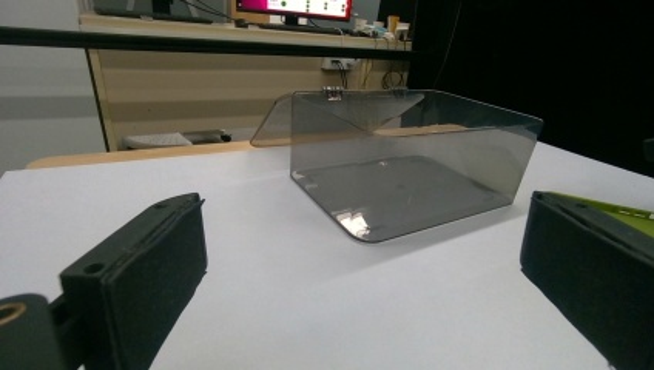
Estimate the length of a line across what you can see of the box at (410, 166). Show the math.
Real size ≈ 25.9 cm
Edges: (290, 164), (526, 168)
Size in the image = √((526 − 290)² + (168 − 164)²) = 236 px
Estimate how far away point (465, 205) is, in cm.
33.6
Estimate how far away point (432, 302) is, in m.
0.234
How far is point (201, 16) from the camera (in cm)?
152.3
